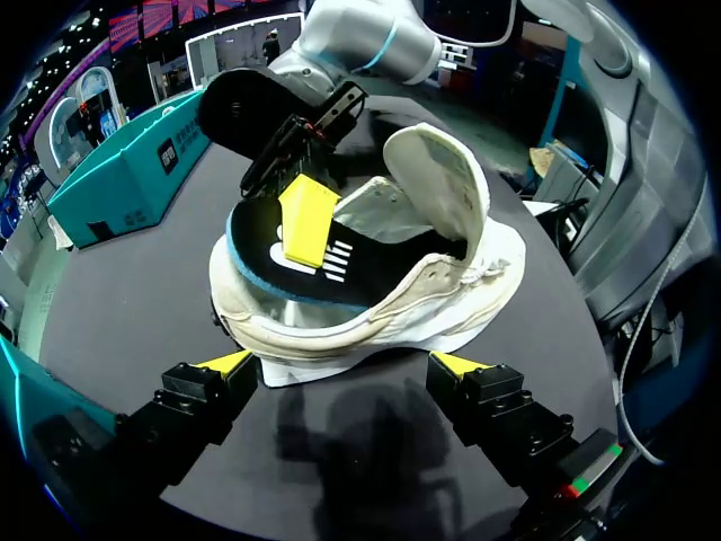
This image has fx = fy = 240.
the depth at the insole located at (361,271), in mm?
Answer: About 133 mm
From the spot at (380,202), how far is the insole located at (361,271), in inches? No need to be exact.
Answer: About 2 in
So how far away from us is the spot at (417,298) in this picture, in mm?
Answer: About 122 mm
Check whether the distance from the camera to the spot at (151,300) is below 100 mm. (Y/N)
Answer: N
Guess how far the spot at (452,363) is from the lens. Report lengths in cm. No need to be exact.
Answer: About 9 cm
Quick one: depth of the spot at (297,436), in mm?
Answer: About 150 mm
